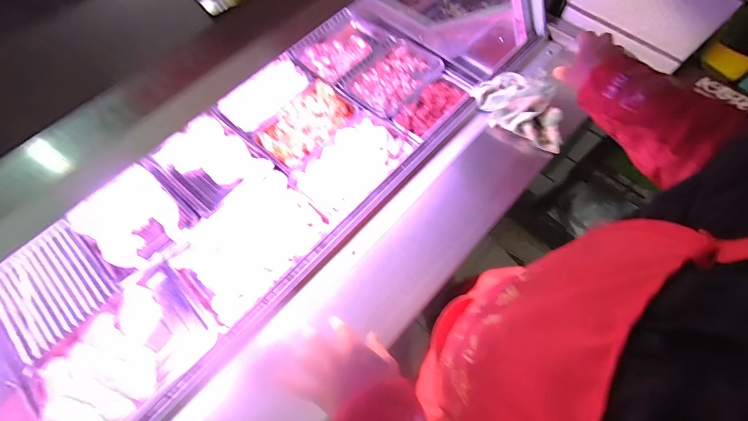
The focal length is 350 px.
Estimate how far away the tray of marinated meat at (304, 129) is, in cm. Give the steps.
Opposite edges: (272, 156), (338, 93)
Physical size ~ 27.6 cm
Size in pixels = sqrt((338 - 272)**2 + (156 - 93)**2) = 91 px
Depth = focal length * physical size / size in pixels = 350 * 27.6 / 91 = 106.2 cm
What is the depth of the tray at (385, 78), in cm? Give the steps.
Opposite edges: (360, 104), (421, 48)
Physical size ~ 27.4 cm
Size in pixels = sqrt((421 - 360)**2 + (104 - 48)**2) = 83 px
Depth = focal length * physical size / size in pixels = 350 * 27.4 / 83 = 115.5 cm
